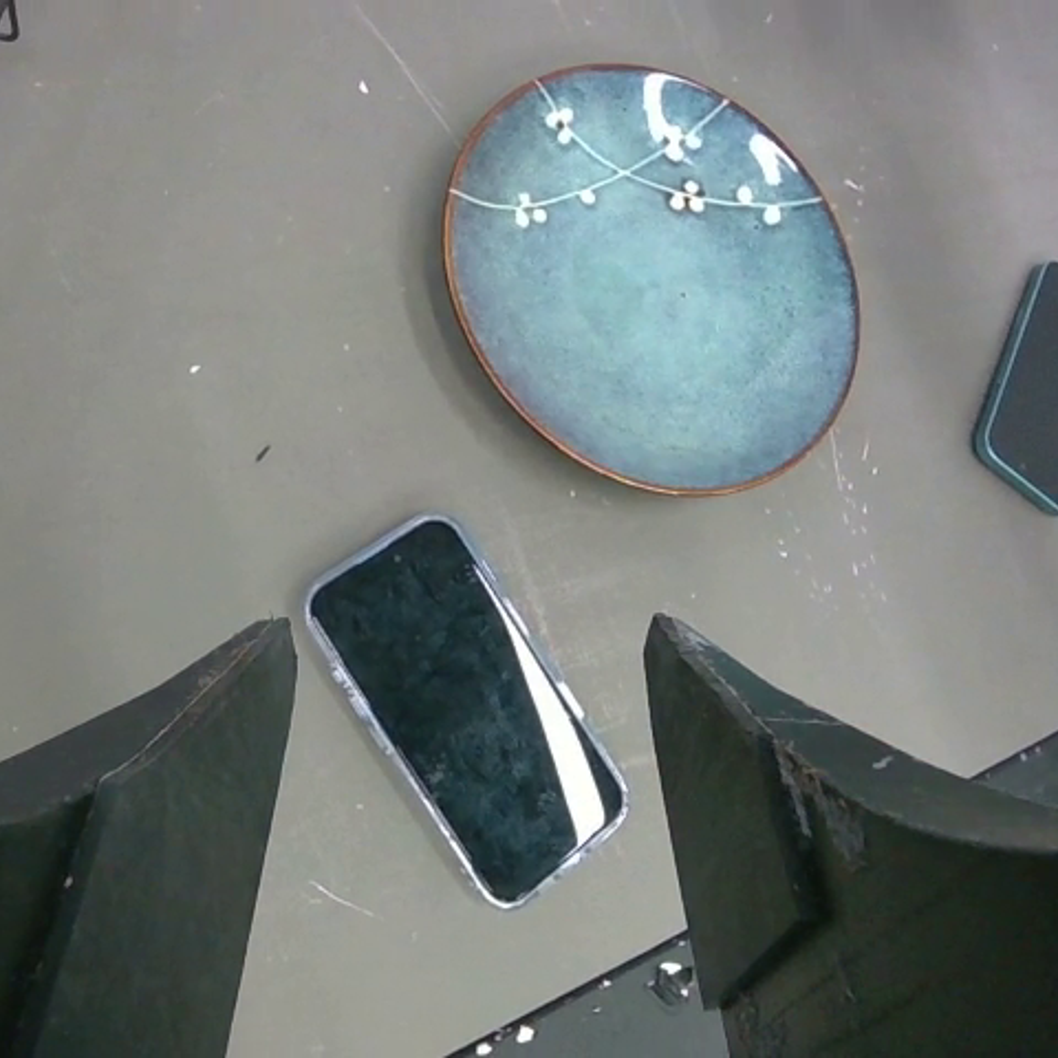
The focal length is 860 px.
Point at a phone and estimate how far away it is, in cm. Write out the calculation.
Position in the image: (441, 671)
Endpoints: (364, 551), (569, 864)
Size in pixels = sqrt((569 - 364)**2 + (864 - 551)**2) = 374 px
Real size ~ 15.2 cm
Depth = focal length * real size / size in pixels = 860 * 15.2 / 374 = 35.0 cm
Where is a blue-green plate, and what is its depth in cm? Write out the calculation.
Position in the image: (653, 285)
Endpoints: (488, 115), (816, 442)
Size in pixels = sqrt((816 - 488)**2 + (442 - 115)**2) = 463 px
Real size ~ 21.3 cm
Depth = focal length * real size / size in pixels = 860 * 21.3 / 463 = 39.6 cm
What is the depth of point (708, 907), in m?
0.111
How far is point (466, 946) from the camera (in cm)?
33.9
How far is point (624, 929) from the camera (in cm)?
36.0
